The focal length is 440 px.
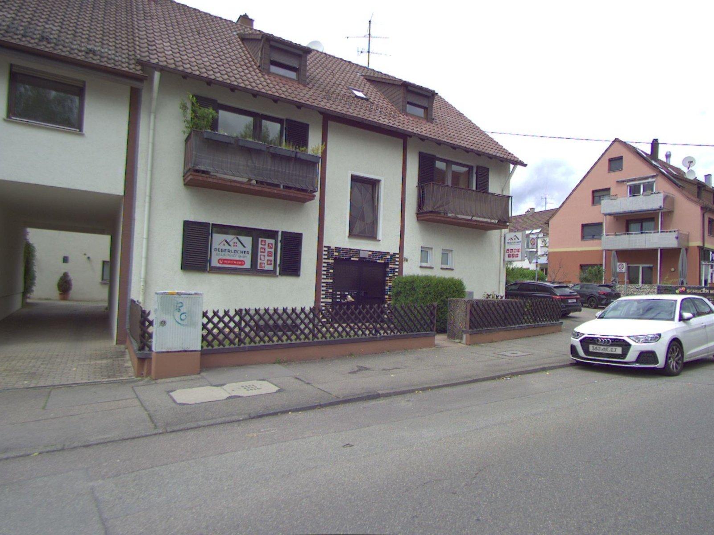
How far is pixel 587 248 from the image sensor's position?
127ft

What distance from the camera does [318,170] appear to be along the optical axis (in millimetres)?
13634

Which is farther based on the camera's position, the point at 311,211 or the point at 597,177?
the point at 597,177

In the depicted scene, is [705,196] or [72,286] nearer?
[72,286]

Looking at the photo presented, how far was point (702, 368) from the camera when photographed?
8.37 m

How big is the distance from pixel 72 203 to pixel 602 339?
14.0 metres

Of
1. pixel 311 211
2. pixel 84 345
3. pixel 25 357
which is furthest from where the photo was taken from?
pixel 311 211

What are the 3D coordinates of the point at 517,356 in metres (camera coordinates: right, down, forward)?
(3.42, 1.83, 9.48)

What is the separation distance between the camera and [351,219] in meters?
14.5

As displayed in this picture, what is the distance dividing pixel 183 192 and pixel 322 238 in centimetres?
423

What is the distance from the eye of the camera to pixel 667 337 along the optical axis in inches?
320

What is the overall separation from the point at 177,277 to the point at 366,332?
5240 mm

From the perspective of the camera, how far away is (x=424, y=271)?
1576 centimetres

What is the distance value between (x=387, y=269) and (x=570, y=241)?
30.8m

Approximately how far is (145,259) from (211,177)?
2602 mm

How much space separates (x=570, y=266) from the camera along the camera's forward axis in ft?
130

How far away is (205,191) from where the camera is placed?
11.8m

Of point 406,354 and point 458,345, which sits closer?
point 406,354

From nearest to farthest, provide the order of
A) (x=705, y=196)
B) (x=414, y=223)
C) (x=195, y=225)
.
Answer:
(x=195, y=225), (x=414, y=223), (x=705, y=196)

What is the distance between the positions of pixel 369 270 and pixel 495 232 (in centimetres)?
572

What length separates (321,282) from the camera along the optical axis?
13.6m

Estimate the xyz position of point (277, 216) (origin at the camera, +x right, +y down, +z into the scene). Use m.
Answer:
(-2.34, -1.42, 12.80)

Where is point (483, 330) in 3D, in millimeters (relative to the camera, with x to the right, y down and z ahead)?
(3442, 1646, 12013)
